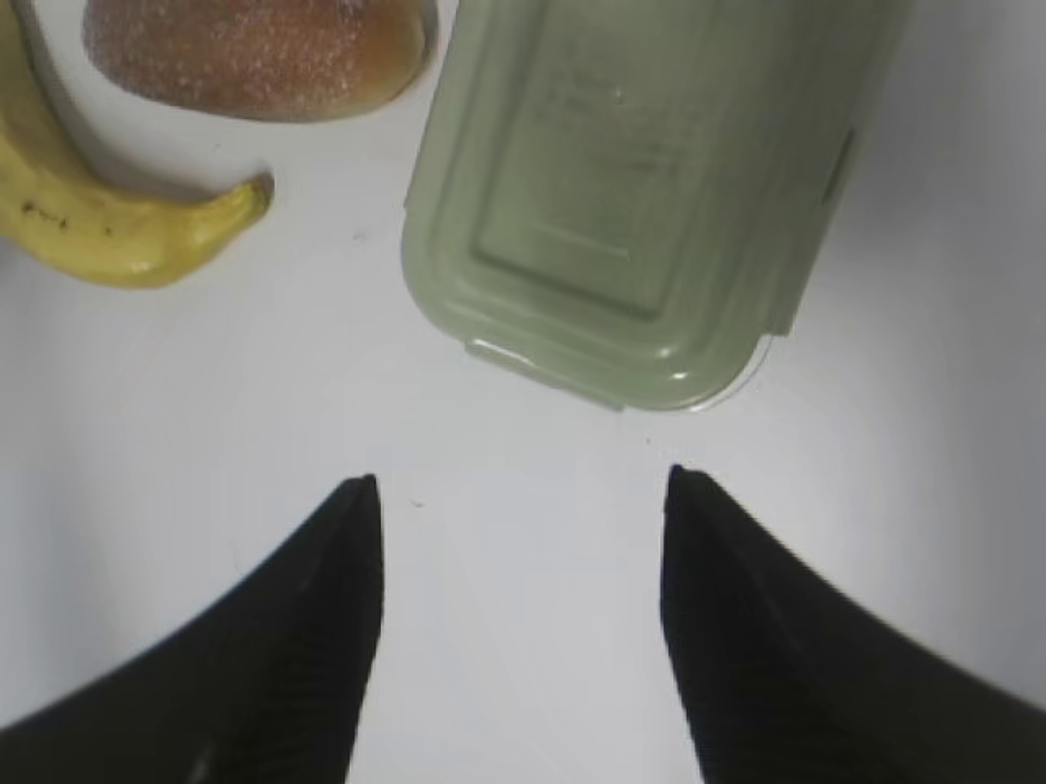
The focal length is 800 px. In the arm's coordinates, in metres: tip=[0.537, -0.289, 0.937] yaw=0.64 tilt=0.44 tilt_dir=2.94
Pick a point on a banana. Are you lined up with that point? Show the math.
Banana: at (115, 221)
Going straight down, the gripper lands at: (623, 420)
Gap right in the image ≈ -0.192 m
Gap up in the image ≈ 0.058 m
Image right, in the arm's axes = (cos(yaw), sin(yaw)) = (cos(0.64), sin(0.64)) = (0.802, 0.597)
Image up, in the arm's axes = (-sin(yaw), cos(yaw)) = (-0.597, 0.802)
Move = gap right * image right + gap up * image up = -0.192 * (0.802, 0.597) + 0.058 * (-0.597, 0.802) = (-0.189, -0.068) m
New position = tip + move = (0.537, -0.289) + (-0.189, -0.068) = (0.348, -0.357) m
Length of the move = sqrt((-0.189)^2 + (-0.068)^2) = 0.201 m
Lined up (within 0.02 m)? 0.201 >= 0.02, so no
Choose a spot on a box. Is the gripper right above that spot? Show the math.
Box: at (652, 196)
Going straight down, the gripper lands at: (623, 420)
Gap right in the image ≈ 0.008 m
Gap up in the image ≈ 0.059 m
Image right, in the arm's axes = (cos(yaw), sin(yaw)) = (cos(0.64), sin(0.64)) = (0.802, 0.597)
Image up, in the arm's axes = (-sin(yaw), cos(yaw)) = (-0.597, 0.802)
Move = gap right * image right + gap up * image up = 0.008 * (0.802, 0.597) + 0.059 * (-0.597, 0.802) = (-0.029, 0.052) m
New position = tip + move = (0.537, -0.289) + (-0.029, 0.052) = (0.508, -0.237) m
Length of the move = sqrt((-0.029)^2 + 0.052^2) = 0.060 m
Lined up (within 0.02 m)? 0.060 >= 0.02, so no
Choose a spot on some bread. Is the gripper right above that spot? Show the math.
Bread: at (262, 56)
Going straight down, the gripper lands at: (623, 420)
Gap right in the image ≈ -0.111 m
Gap up in the image ≈ 0.104 m
Image right, in the arm's axes = (cos(yaw), sin(yaw)) = (cos(0.64), sin(0.64)) = (0.802, 0.597)
Image up, in the arm's axes = (-sin(yaw), cos(yaw)) = (-0.597, 0.802)
Move = gap right * image right + gap up * image up = -0.111 * (0.802, 0.597) + 0.104 * (-0.597, 0.802) = (-0.151, 0.017) m
New position = tip + move = (0.537, -0.289) + (-0.151, 0.017) = (0.386, -0.272) m
Length of the move = sqrt((-0.151)^2 + 0.017^2) = 0.152 m
Lined up (within 0.02 m)? 0.152 >= 0.02, so no
